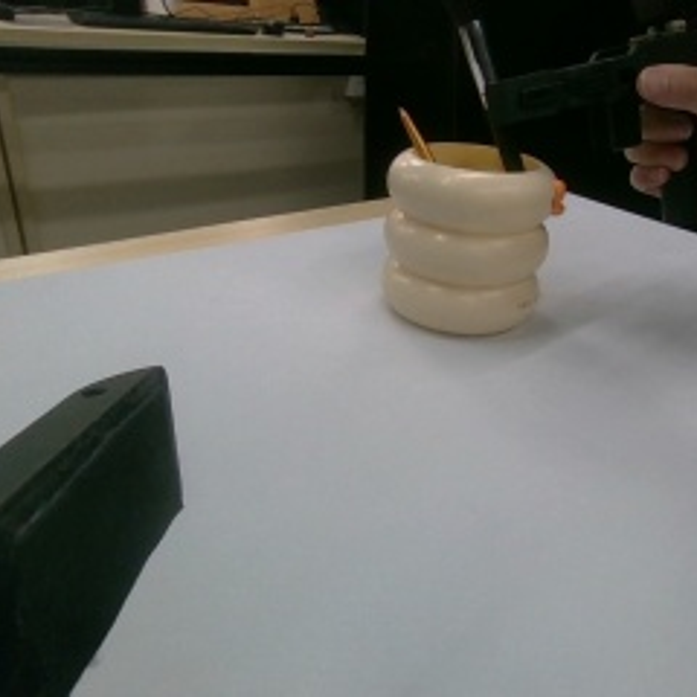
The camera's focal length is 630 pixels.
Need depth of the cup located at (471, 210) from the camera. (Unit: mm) 344 mm
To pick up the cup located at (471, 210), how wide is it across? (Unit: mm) 97 mm
